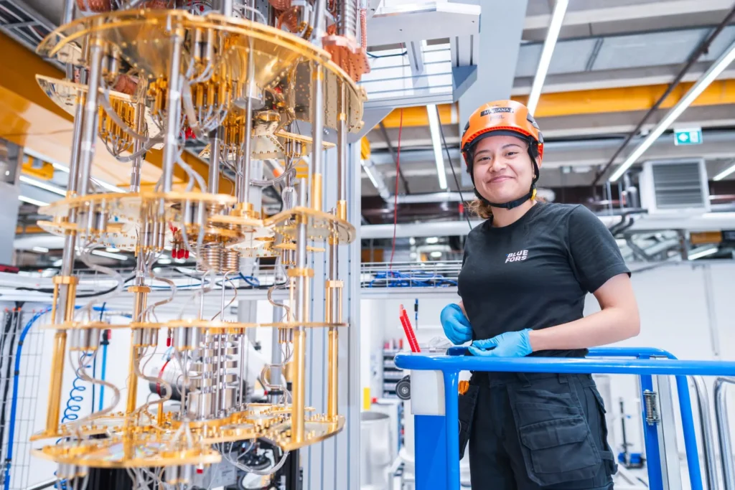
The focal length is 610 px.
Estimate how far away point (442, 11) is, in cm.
216.1
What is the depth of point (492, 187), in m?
1.970
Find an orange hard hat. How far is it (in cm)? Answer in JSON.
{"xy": [502, 125], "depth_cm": 192.8}
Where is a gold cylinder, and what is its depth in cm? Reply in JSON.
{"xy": [59, 357], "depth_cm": 145.5}
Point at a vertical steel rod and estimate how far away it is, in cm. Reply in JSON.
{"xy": [172, 112], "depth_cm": 139.3}
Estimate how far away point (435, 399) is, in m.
1.737
